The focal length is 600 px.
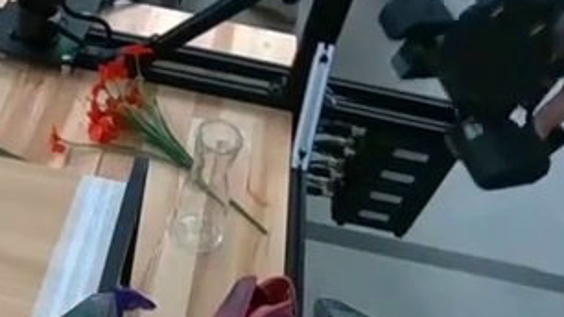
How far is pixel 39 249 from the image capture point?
0.407 m

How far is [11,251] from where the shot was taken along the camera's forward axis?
39.9cm

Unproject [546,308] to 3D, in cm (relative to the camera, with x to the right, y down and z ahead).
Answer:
(76.8, 45.0, 189.2)

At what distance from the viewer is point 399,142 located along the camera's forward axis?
0.858m

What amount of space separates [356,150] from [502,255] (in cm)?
131.6

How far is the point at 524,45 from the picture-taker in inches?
14.04

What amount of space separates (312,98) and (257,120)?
0.083 metres

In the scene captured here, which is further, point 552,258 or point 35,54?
point 552,258

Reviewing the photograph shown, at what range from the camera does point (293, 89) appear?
2.647 ft

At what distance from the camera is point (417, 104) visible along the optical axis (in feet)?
2.891

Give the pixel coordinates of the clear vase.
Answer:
(201, 181)

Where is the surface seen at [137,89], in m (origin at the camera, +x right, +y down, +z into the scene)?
(-0.184, -0.088, 0.751)

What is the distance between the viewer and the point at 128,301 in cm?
29.8

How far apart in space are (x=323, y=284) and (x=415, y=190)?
897mm

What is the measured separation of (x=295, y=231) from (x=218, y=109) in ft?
0.696

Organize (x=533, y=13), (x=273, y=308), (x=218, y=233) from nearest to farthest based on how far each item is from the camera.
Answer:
(x=273, y=308), (x=533, y=13), (x=218, y=233)

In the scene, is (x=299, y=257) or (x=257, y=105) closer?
(x=299, y=257)

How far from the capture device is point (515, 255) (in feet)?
6.640
